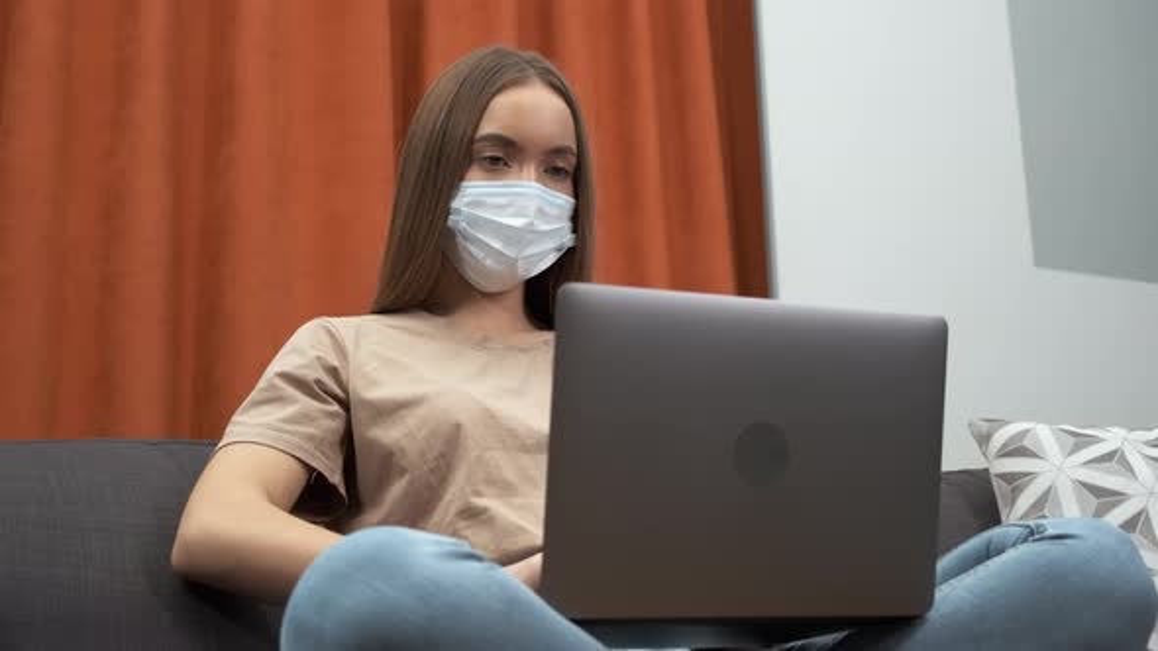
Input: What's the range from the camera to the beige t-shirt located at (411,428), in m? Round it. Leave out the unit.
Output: 1.81
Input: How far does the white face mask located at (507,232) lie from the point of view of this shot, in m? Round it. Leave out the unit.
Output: 1.94
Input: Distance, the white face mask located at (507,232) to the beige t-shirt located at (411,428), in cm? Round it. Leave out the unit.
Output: 24
